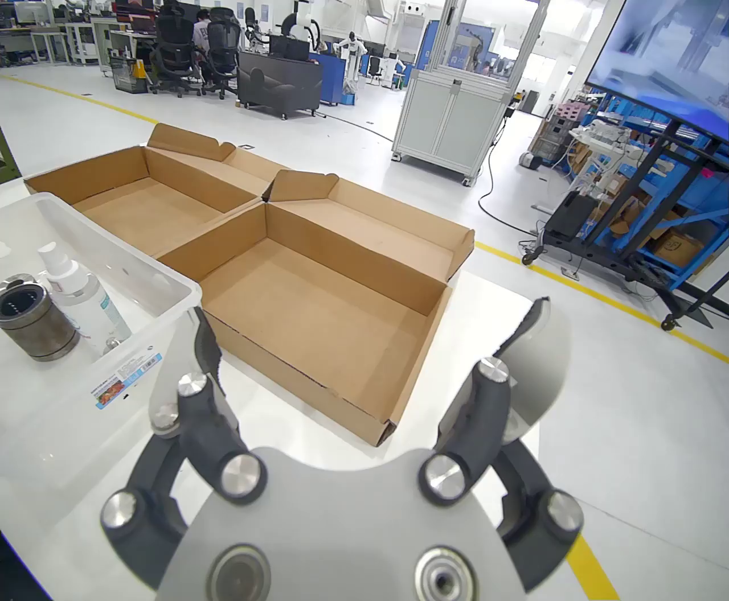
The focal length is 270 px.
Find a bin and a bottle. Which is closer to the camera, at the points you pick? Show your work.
Bin: pixel (170, 296), depth ≈ 29.0 cm
Bottle: pixel (80, 301), depth ≈ 23.8 cm
Compare the depths: 23.8 < 29.0
Closer to the camera: bottle
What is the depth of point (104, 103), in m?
2.58
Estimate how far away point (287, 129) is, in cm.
288.6
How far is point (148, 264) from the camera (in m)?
0.27
